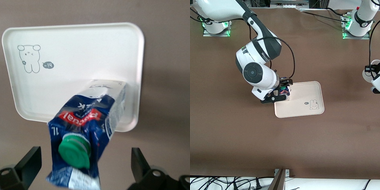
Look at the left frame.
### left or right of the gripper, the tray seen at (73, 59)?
Left.

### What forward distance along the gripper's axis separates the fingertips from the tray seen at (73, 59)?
0.18 m.

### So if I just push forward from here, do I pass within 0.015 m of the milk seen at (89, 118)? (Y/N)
N.

